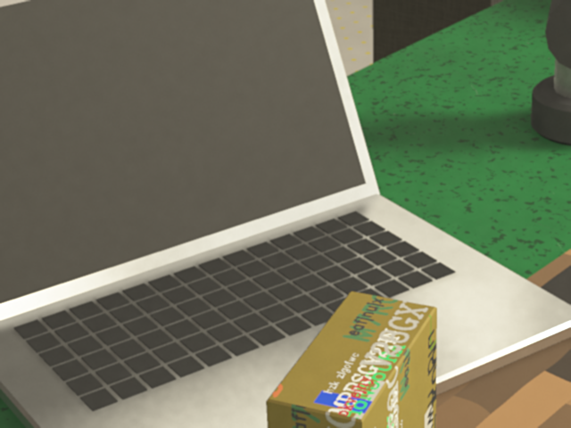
the laptop at pixel (206,217) camera depth ... 94 centimetres
the spot at (319,173) camera depth ... 98 centimetres
the spot at (54,244) camera depth ... 89 centimetres
the spot at (123,178) camera depth ... 91 centimetres
the spot at (502,319) camera depth ... 84 centimetres
the spot at (426,419) camera depth ... 56 centimetres
the spot at (183,102) observed depth ... 94 centimetres
